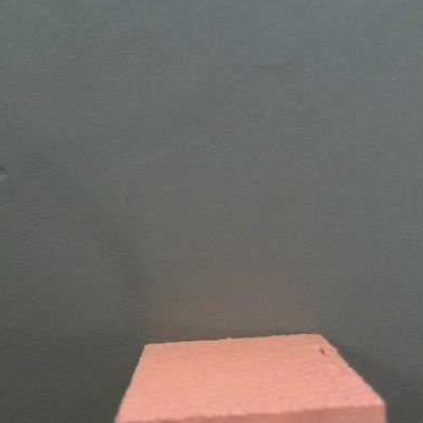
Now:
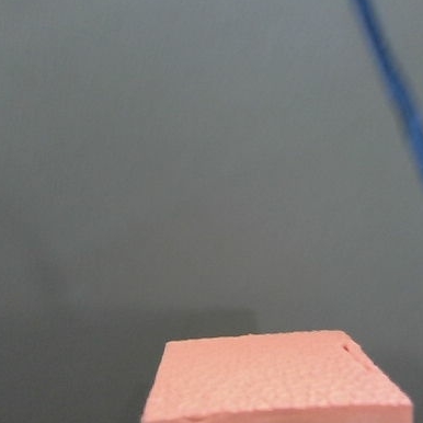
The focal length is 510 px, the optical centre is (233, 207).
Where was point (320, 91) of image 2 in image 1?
out of view
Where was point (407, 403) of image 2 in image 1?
moved
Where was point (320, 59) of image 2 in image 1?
out of view
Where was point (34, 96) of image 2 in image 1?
out of view
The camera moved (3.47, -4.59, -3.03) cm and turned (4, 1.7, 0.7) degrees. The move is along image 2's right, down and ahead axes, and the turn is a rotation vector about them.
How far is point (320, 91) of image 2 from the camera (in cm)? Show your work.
Match in image 1: out of view, so can't triangulate
Estimated depth ≈ 21.7 cm
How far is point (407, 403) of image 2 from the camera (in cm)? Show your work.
Match in image 1: it moved, so can't triangulate
Estimated depth ≈ 11.4 cm
